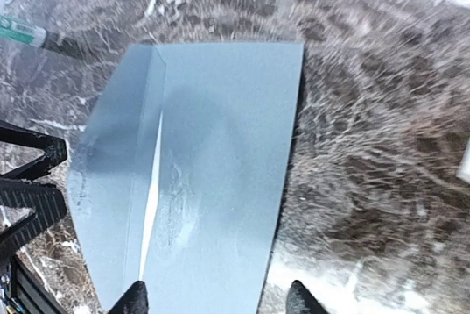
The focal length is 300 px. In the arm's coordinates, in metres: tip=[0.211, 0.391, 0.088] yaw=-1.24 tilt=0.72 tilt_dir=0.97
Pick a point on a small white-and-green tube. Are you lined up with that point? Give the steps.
Small white-and-green tube: at (10, 28)
Going straight down, the gripper lands at: (278, 248)
Offset right in the picture: about -0.275 m
Offset up in the picture: about 0.199 m
Picture right, in the arm's axes = (cos(yaw), sin(yaw)) = (cos(-1.24), sin(-1.24)) = (0.325, -0.946)
Picture up, in the arm's axes = (-sin(yaw), cos(yaw)) = (0.946, 0.325)
Move = offset right * picture right + offset up * picture up = -0.275 * (0.325, -0.946) + 0.199 * (0.946, 0.325) = (0.099, 0.325) m
Goal = tip + move = (0.211, 0.391) + (0.099, 0.325) = (0.310, 0.716) m
Length of the move = sqrt(0.099^2 + 0.325^2) = 0.340 m
Lined up (within 0.02 m)? 0.340 >= 0.02, so no
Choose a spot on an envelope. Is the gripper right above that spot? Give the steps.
Envelope: at (206, 195)
Going straight down, the gripper lands at: (278, 248)
Offset right in the picture: about -0.045 m
Offset up in the picture: about 0.030 m
Picture right, in the arm's axes = (cos(yaw), sin(yaw)) = (cos(-1.24), sin(-1.24)) = (0.325, -0.946)
Picture up, in the arm's axes = (-sin(yaw), cos(yaw)) = (0.946, 0.325)
Move = offset right * picture right + offset up * picture up = -0.045 * (0.325, -0.946) + 0.030 * (0.946, 0.325) = (0.014, 0.052) m
Goal = tip + move = (0.211, 0.391) + (0.014, 0.052) = (0.225, 0.443) m
Length of the move = sqrt(0.014^2 + 0.052^2) = 0.054 m
Lined up (within 0.02 m)? 0.054 >= 0.02, so no
